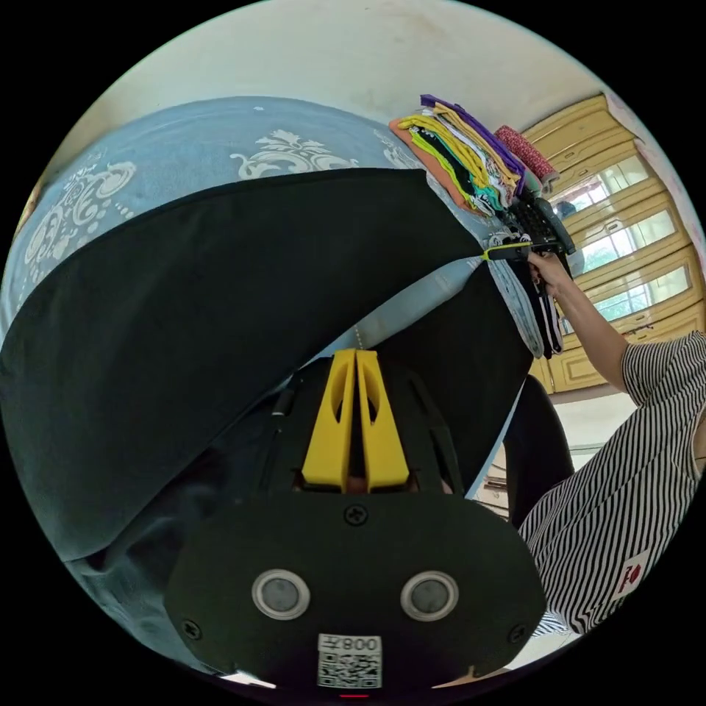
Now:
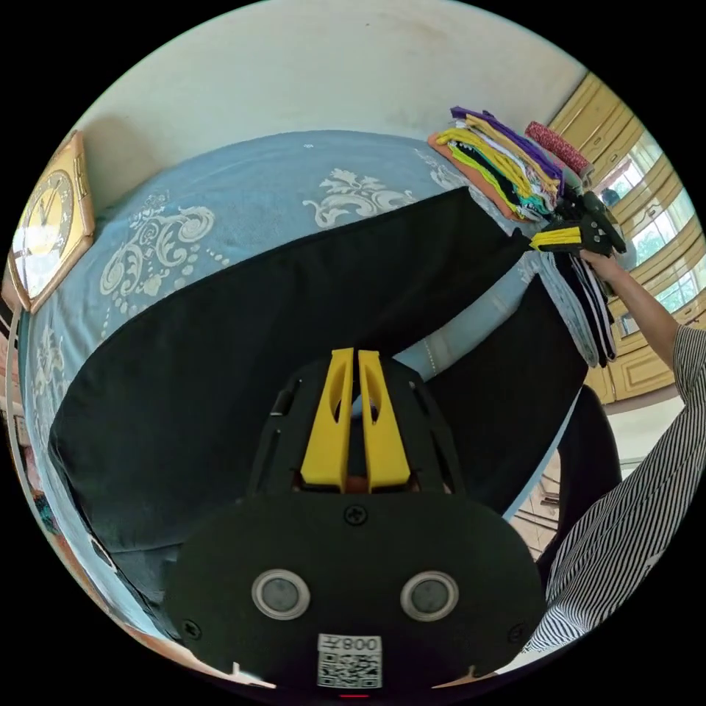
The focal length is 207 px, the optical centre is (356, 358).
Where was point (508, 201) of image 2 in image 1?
[462, 190]
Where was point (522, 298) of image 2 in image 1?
[467, 281]
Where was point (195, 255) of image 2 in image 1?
[104, 211]
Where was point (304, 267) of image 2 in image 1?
[210, 218]
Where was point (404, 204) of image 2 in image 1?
[345, 168]
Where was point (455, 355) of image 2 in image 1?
[388, 332]
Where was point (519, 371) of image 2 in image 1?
[463, 356]
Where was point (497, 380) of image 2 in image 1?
[438, 364]
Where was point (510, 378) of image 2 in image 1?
[453, 362]
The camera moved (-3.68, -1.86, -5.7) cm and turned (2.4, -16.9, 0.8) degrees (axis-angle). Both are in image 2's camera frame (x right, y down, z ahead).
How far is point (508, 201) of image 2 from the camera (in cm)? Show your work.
Match in image 1: (462, 190)
Lens distortion: too large to triangulate
Estimated depth ≈ 44.4 cm
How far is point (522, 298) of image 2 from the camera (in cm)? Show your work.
Match in image 1: (467, 281)
Lens distortion: too large to triangulate
Estimated depth ≈ 36.7 cm
